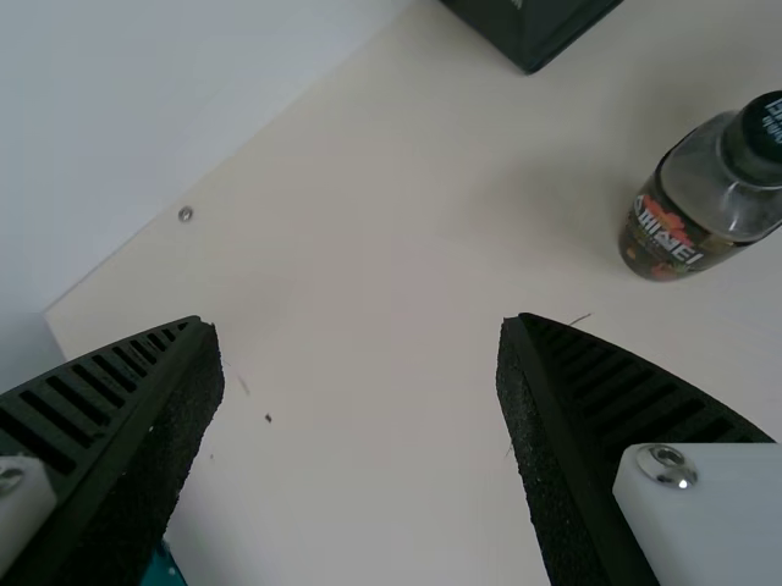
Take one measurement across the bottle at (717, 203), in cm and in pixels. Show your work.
Physical span ≈ 6.8 cm
Edge pixels: (682, 139), (742, 248)
Apparent span = √((742 − 682)² + (248 − 139)²) = 124 px
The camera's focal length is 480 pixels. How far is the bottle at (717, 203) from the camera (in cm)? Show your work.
Distance = focal length × physical span ÷ apparent span = 480 × 6.8 ÷ 124 = 26.3 cm
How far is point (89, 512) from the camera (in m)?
0.065
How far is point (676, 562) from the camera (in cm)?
5.6
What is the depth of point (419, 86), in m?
0.425
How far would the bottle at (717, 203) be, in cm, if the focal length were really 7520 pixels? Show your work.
Distance = focal length × physical span ÷ apparent span = 7520 × 6.8 ÷ 124 = 412.4 cm
